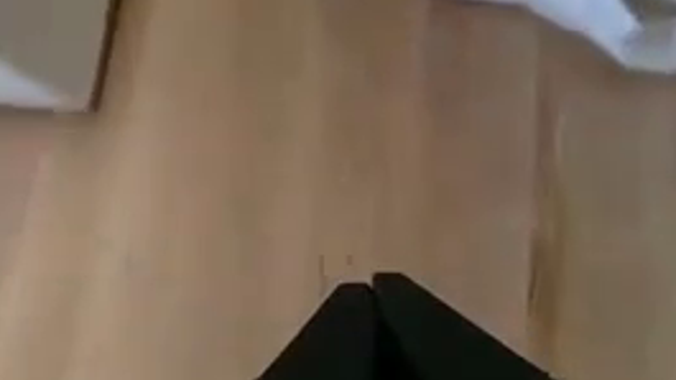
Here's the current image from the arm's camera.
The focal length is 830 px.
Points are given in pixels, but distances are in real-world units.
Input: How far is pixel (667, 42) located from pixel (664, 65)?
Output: The distance from pixel (667, 42) to pixel (664, 65) is 1.0 centimeters.
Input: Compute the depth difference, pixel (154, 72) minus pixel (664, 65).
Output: The camera's distance to pixel (154, 72) is greater than its distance to pixel (664, 65) by 11.3 centimeters.
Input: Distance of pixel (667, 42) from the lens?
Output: The distance between the lens and pixel (667, 42) is 24.4 centimeters.
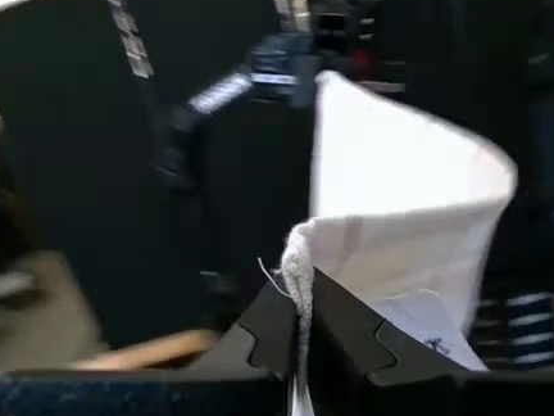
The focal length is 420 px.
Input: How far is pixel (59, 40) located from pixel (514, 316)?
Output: The distance from pixel (59, 40) to pixel (514, 316) is 146.7 centimeters.
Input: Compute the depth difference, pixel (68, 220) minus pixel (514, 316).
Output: The camera's distance to pixel (68, 220) is greater than its distance to pixel (514, 316) by 71.2 centimeters.
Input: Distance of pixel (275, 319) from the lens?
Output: The distance between the lens and pixel (275, 319) is 7.4 centimeters.
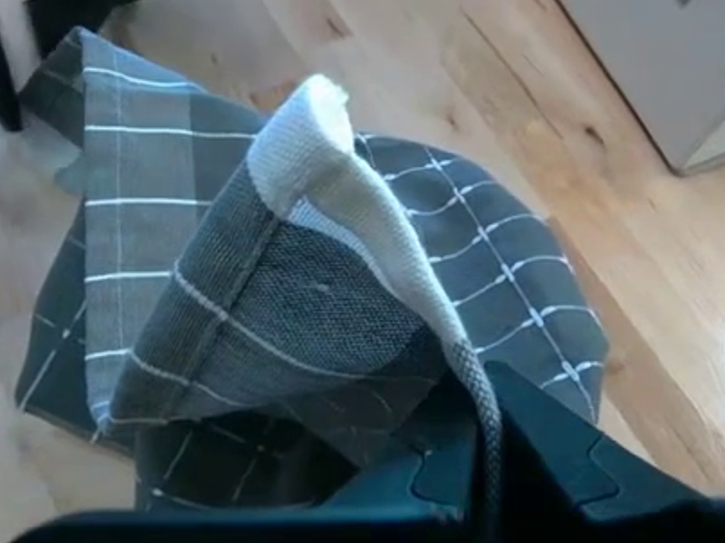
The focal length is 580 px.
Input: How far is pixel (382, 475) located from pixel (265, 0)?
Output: The distance from pixel (382, 475) to pixel (265, 0) is 41.0 centimeters.
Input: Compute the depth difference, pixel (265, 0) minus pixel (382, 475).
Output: The camera's distance to pixel (265, 0) is greater than its distance to pixel (382, 475) by 34.8 centimeters.
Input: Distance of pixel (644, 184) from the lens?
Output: The distance between the lens and pixel (644, 184) is 38.2 centimeters.
